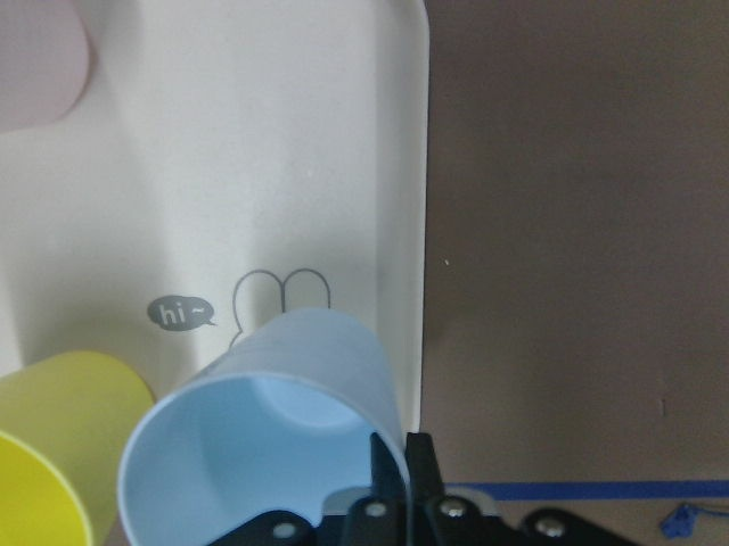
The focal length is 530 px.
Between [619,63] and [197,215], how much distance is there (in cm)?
17.8

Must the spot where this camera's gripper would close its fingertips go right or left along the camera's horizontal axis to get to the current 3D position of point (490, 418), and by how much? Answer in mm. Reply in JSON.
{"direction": "right", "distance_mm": 44}

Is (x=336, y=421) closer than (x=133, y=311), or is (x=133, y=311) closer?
(x=336, y=421)

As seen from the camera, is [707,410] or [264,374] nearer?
[264,374]

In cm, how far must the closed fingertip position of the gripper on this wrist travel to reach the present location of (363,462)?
3.3

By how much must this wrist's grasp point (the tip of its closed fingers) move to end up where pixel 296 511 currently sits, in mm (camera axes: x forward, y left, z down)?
(14, 36, 21)

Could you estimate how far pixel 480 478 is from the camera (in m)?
0.252

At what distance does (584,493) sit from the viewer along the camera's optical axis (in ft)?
0.837

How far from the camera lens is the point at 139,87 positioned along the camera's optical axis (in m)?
0.203

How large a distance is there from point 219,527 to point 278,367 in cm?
6.1

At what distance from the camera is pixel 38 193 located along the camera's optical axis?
0.213 m

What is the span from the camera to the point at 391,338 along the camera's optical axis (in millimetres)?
230

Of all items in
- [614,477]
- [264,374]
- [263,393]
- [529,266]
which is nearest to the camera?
[264,374]

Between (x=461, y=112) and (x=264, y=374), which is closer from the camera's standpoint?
(x=264, y=374)

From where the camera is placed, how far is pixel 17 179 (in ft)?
0.692

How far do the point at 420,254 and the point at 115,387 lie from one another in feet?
0.442

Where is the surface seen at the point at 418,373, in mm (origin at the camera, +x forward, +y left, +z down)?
(233, -23, 43)

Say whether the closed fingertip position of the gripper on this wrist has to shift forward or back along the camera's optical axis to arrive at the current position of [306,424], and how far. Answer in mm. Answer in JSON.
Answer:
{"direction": "forward", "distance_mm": 47}

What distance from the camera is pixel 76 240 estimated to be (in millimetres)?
218

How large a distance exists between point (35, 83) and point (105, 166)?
0.166 feet

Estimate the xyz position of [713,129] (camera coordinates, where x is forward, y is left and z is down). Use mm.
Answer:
(212, -140, -59)

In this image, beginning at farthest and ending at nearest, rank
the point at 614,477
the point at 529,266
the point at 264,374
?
1. the point at 614,477
2. the point at 529,266
3. the point at 264,374

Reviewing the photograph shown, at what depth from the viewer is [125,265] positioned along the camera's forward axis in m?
0.221

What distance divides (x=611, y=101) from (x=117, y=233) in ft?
0.677

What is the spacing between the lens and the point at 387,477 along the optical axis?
13.0 cm

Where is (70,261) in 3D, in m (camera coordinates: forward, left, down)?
(0.221, 0.124, -0.006)

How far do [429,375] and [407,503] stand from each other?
0.114 metres
